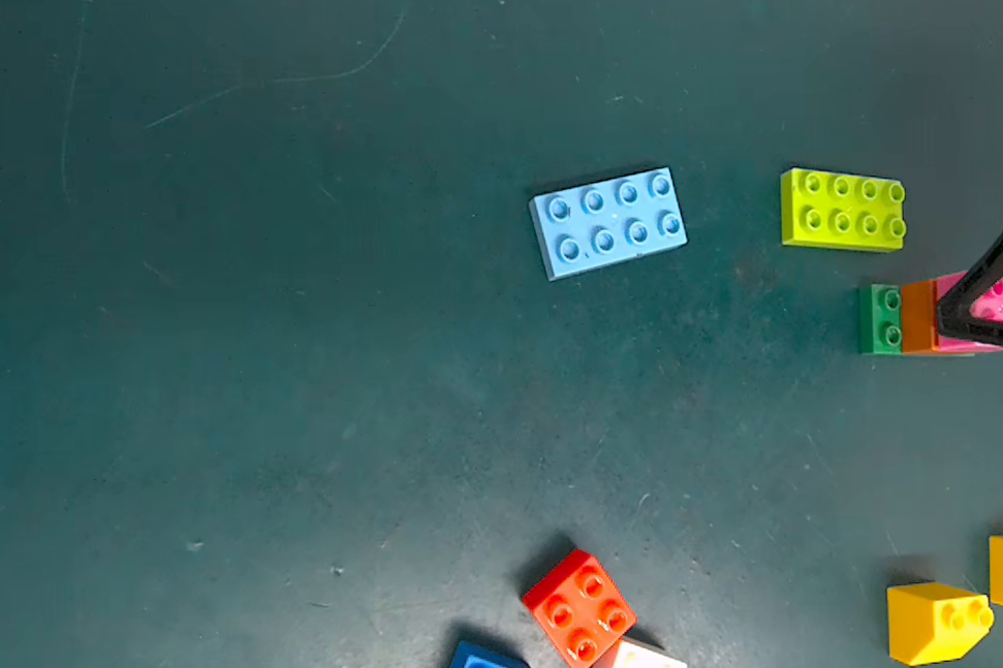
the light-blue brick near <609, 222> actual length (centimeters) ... 6.2
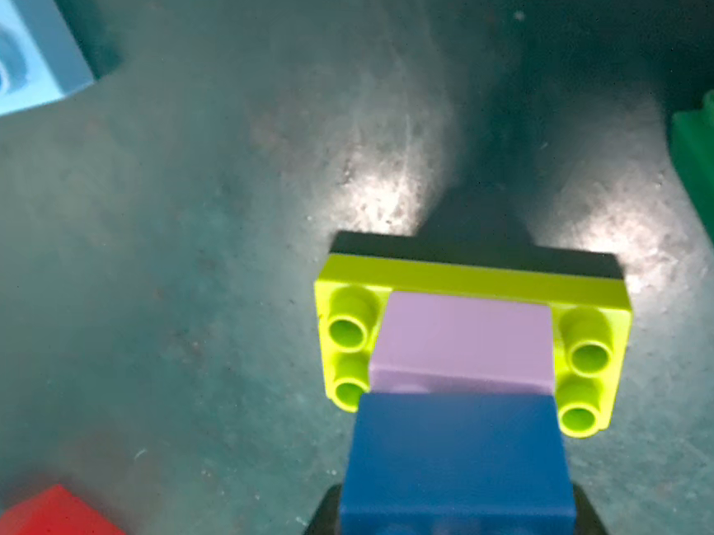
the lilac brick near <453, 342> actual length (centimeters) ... 3.0
